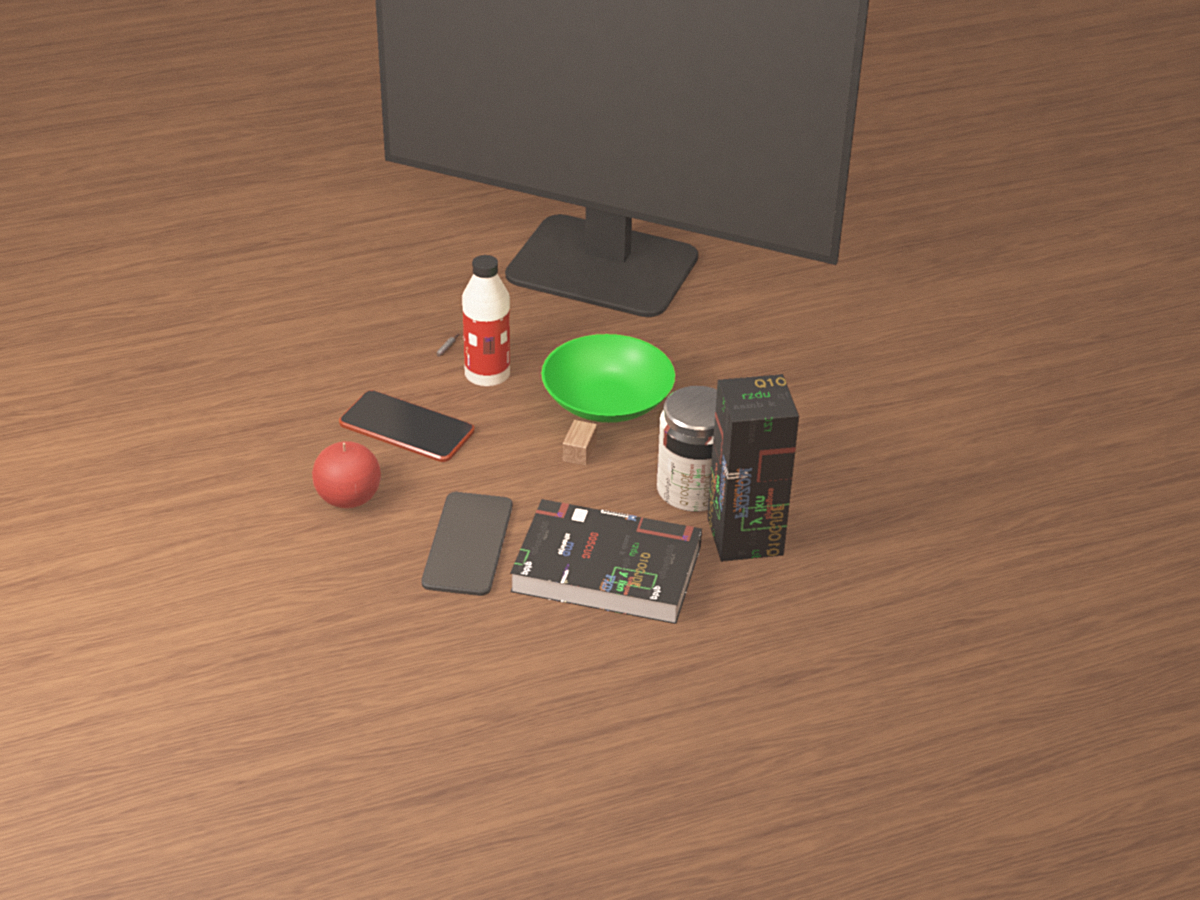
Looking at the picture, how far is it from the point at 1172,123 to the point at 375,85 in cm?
117.7

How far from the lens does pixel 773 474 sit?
6.565 feet

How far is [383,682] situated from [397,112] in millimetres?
860

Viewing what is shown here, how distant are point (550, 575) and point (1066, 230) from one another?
3.251ft

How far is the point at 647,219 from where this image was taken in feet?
7.940

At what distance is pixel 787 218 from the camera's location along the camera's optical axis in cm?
234.0

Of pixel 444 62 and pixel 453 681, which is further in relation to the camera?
pixel 444 62

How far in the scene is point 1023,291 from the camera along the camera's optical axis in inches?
97.44

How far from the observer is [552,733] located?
187.7 centimetres

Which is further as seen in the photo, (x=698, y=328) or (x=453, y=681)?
(x=698, y=328)

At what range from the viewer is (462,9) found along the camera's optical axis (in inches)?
91.92

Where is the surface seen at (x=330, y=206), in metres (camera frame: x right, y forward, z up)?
(-0.365, 2.597, 0.330)

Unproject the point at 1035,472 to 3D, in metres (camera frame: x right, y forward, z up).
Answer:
(0.499, 2.197, -0.026)

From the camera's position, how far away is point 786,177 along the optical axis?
2.305 metres

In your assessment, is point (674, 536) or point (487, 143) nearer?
point (674, 536)

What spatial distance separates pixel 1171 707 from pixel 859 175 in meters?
1.020

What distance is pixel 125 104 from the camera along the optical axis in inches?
110.06
